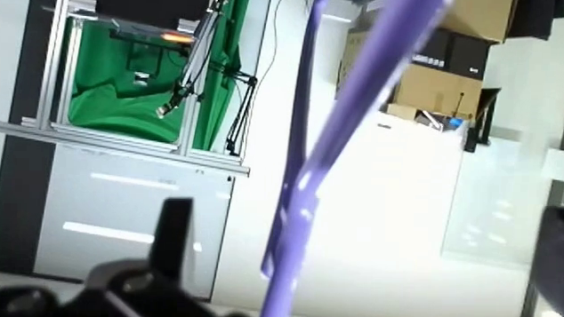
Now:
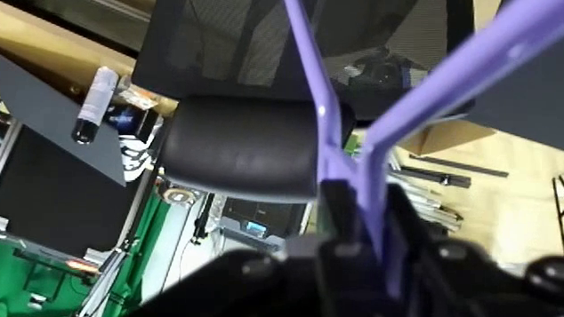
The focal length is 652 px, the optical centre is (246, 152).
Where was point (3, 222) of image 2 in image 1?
[91, 3]
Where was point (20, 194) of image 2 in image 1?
out of view
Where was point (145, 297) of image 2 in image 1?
[244, 62]
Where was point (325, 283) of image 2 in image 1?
on the gripper
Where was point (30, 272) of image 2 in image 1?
[129, 52]
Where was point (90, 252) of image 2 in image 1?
[182, 23]
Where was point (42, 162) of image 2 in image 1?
out of view
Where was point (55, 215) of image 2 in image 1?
out of view
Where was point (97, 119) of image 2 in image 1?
out of view
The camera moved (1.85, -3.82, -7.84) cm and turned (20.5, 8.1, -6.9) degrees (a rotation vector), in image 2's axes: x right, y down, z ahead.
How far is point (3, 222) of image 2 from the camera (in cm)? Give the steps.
In image 1: (91, 3)
Lens distortion: small
With the camera's turn undone = (91, 3) rotated by (-20.5, -8.1, 6.9) degrees = (-1, 214)
Parallax in y = 214 - 222 = -8 px, too small to triangulate
Depth by eye ~ 253.3 cm
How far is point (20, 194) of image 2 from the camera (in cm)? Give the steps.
In image 1: out of view, so can't triangulate
Depth by eye ~ 255.7 cm
